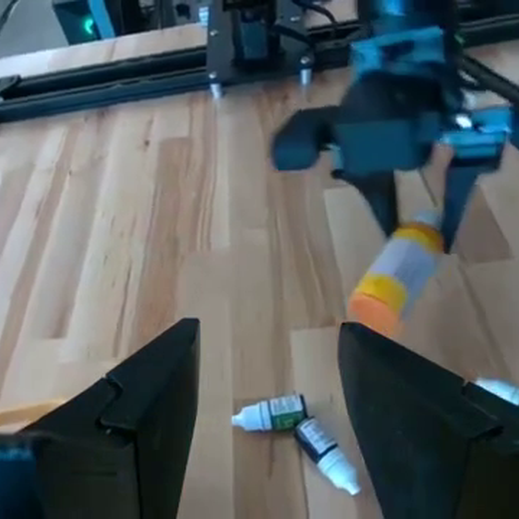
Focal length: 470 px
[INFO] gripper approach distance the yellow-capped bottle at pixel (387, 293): 15.6 cm
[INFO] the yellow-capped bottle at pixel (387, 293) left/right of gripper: right
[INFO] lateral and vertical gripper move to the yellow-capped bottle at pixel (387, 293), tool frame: right 7.9 cm, down 5.5 cm
